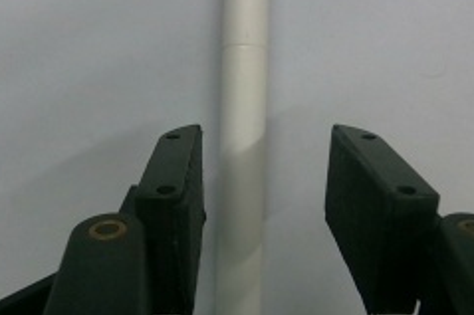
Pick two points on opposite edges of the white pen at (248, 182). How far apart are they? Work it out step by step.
Physical size ≈ 1.3 cm
Opposite edges: (221, 181), (265, 183)
Size in the image = √((265 - 221)² + (183 - 181)²) = 44 px
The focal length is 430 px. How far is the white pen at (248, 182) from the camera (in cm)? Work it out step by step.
Depth = focal length × physical size / size in the image = 430 × 1.3 / 44 = 12.7 cm
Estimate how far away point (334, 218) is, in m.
0.10
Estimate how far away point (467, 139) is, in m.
0.13
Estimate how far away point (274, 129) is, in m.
0.13
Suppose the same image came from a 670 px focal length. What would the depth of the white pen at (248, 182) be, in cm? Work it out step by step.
Depth = focal length × physical size / size in the image = 670 × 1.3 / 44 = 19.8 cm
